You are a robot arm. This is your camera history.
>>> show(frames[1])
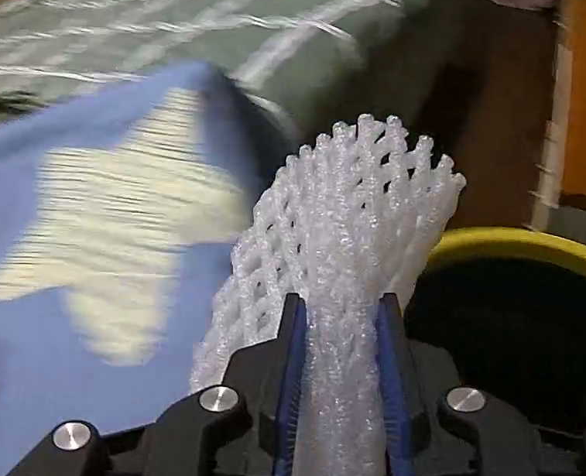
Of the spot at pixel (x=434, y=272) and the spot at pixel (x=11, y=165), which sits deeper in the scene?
spot at pixel (x=11, y=165)
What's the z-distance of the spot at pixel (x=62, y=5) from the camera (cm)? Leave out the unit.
163.7
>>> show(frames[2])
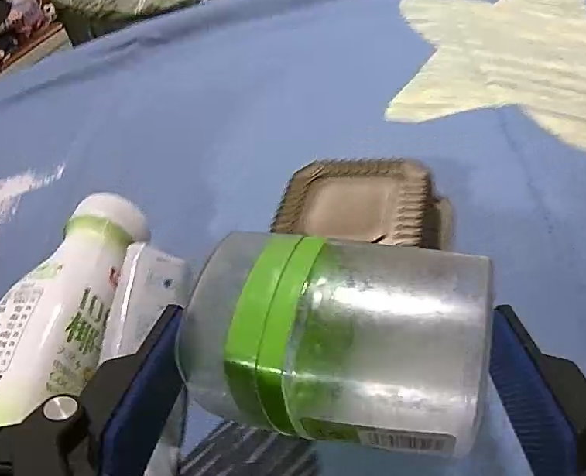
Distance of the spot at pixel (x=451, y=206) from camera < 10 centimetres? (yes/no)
no
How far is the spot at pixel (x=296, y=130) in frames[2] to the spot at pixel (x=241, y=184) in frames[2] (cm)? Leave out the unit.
4.7
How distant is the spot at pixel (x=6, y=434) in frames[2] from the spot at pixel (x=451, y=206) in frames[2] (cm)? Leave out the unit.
18.2
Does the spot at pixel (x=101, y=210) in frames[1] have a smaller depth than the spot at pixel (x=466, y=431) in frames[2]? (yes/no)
no
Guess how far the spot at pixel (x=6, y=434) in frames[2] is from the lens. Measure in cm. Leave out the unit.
7.2
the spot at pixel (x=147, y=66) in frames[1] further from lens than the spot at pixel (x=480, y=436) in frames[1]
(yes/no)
yes
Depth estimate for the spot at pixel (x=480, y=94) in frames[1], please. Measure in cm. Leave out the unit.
180.5
